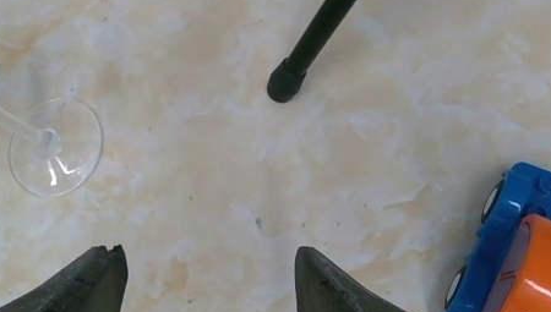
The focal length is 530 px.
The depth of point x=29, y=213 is 329 mm.
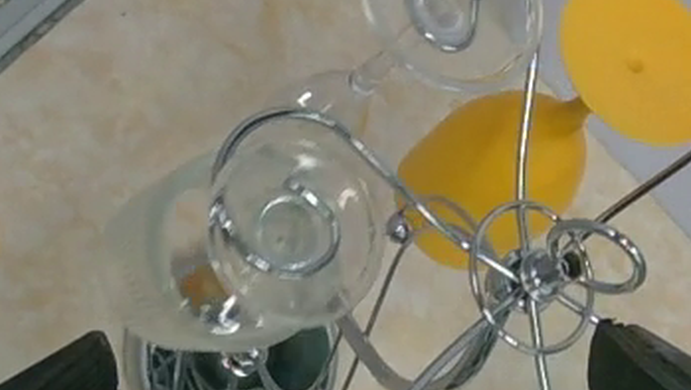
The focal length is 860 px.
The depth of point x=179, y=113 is 611 mm.
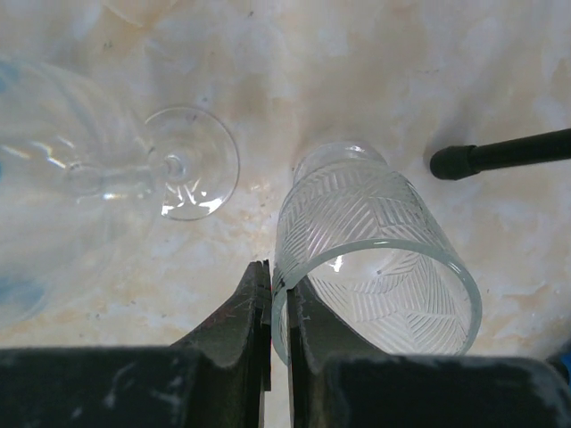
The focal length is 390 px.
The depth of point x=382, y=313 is 159 mm.
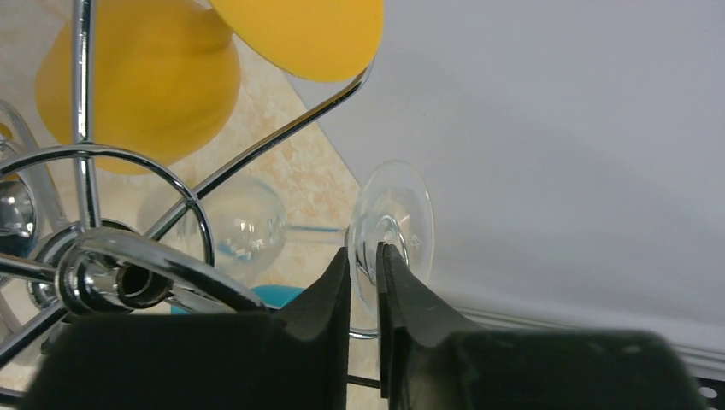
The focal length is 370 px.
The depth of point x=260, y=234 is 511 mm.
